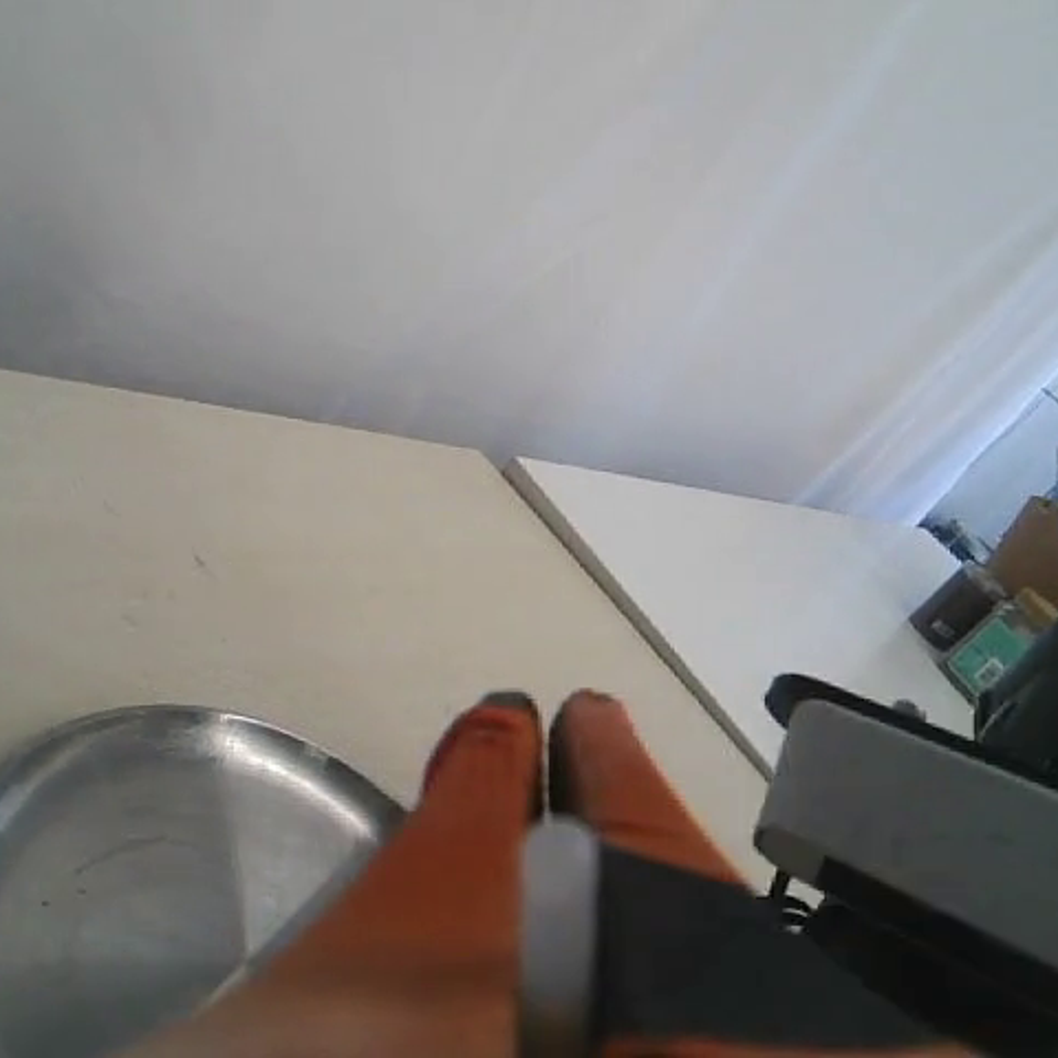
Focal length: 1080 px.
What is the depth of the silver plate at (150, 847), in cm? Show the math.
Real size ≈ 12.5 cm
Edges: (38, 744), (218, 986)
Apparent size = √((218 − 38)² + (986 − 744)²) = 302 px
Distance = focal length × real size ÷ apparent size = 1080 × 12.5 ÷ 302 = 44.7 cm
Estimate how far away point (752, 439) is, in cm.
152.1
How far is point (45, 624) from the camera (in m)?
0.537
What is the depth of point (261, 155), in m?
0.808
